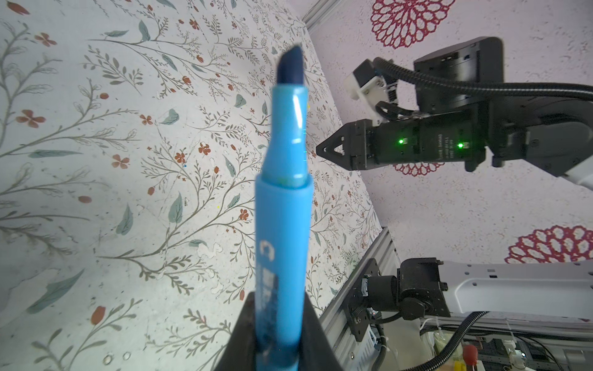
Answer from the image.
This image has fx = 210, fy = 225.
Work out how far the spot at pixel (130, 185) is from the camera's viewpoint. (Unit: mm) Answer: 198 mm
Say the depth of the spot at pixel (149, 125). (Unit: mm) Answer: 228 mm
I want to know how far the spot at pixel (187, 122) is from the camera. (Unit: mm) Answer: 264 mm
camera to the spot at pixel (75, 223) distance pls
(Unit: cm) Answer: 16.3 cm
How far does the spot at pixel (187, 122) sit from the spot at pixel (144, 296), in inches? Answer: 7.2 in
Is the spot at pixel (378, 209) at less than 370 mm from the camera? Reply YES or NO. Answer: NO
